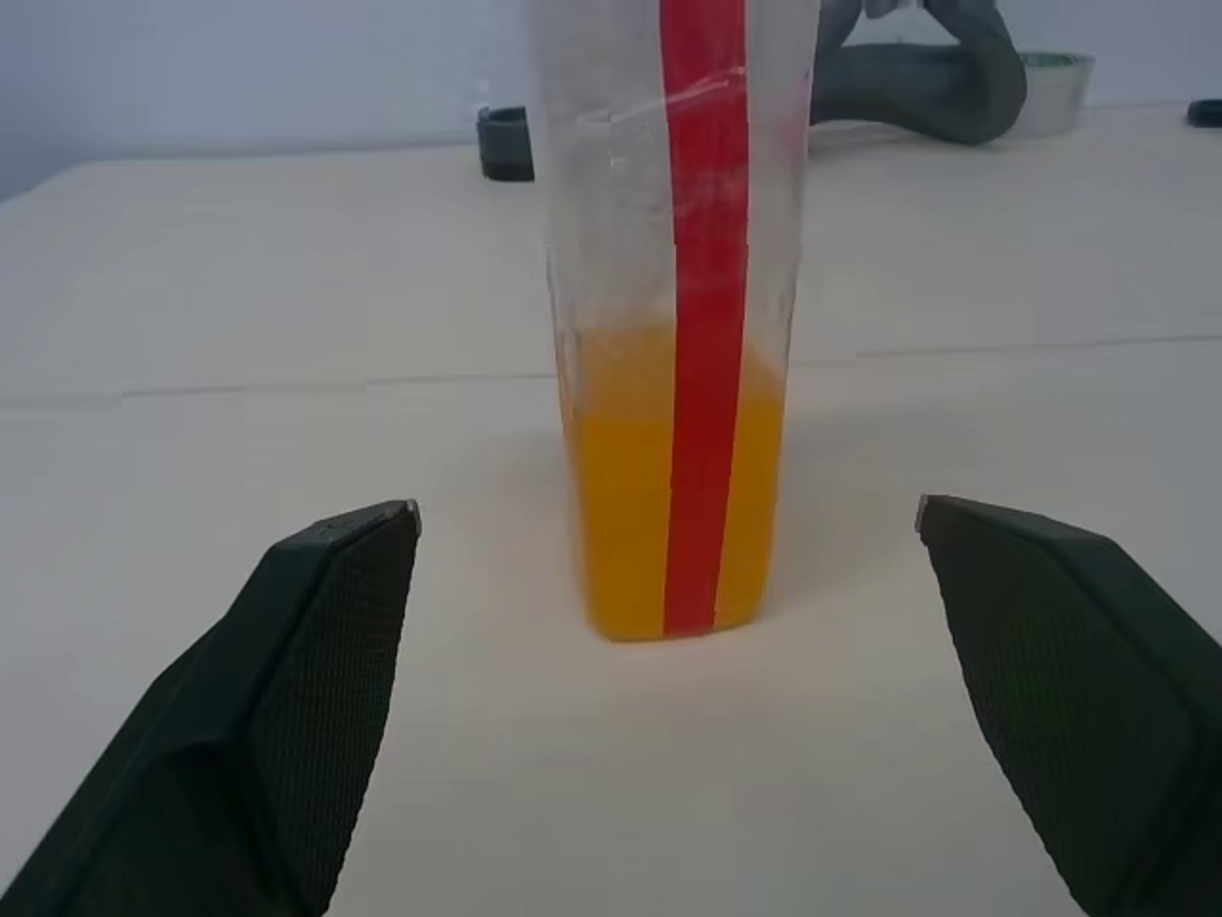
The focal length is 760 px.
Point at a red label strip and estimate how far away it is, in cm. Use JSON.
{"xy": [701, 29], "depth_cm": 11.2}
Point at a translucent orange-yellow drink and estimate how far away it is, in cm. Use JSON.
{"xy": [617, 400], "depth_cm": 14.2}
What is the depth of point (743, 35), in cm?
11.4
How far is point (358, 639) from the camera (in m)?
0.078
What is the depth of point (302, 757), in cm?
6.6
